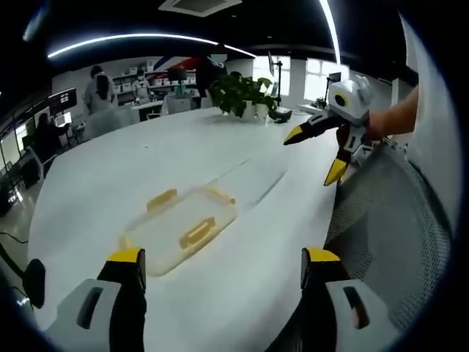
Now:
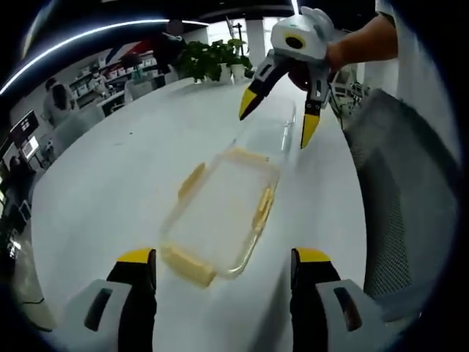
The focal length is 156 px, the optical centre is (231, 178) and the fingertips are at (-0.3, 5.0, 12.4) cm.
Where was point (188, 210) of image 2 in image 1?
[150, 222]
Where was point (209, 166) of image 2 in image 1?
[183, 193]
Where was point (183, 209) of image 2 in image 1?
[147, 219]
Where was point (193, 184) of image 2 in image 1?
[162, 203]
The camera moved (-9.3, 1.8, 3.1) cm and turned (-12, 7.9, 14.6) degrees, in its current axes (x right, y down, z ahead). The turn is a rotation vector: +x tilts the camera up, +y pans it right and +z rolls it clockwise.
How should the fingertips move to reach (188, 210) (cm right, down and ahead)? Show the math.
Same point in image 1: (150, 222)
Lens distortion: too large to triangulate
Depth by eye ≈ 19.6 cm
Right of the camera ≈ -5.6 cm
Down from the camera ≈ 4.3 cm
From the fingertips = (right, down, depth) − fingertips = (-5.6, 4.3, 19.6) − (-0.3, 5.0, 12.4) = (-5.3, -0.7, 7.2) cm
Between the fingers? no
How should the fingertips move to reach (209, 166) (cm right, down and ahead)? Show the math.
Same point in image 1: (183, 193)
Lens distortion: small
Without the rotation = (183, 193) rotated by (12, -7.9, -14.6) degrees = (160, 175)
Disparity in x = 160 − 209 = -49 px
Pixels from centre = 160 − 231 = -71 px
Depth = (focal length × move right − pixels from centre × move ahead) ÷ disparity = (156 × (-9.3) − (-71) × 3.1) ÷ (-49) = (-1450.8 − (-220.1)) ÷ (-49) = -1230.7 ÷ (-49) = 25.1 cm
Right of the camera = (x − centre x) × depth ÷ focal length = (209 − 231) × 25.1 ÷ 156 = -3.5 cm
Down from the camera = (y − centre y) × depth ÷ focal length = (166 − 178) × 25.1 ÷ 156 = -1.9 cm
From the fingertips = (right, down, depth) − fingertips = (-3.5, -1.9, 25.1) − (-0.3, 5.0, 12.4) = (-3.2, -6.9, 12.7) cm
Between the fingers? no
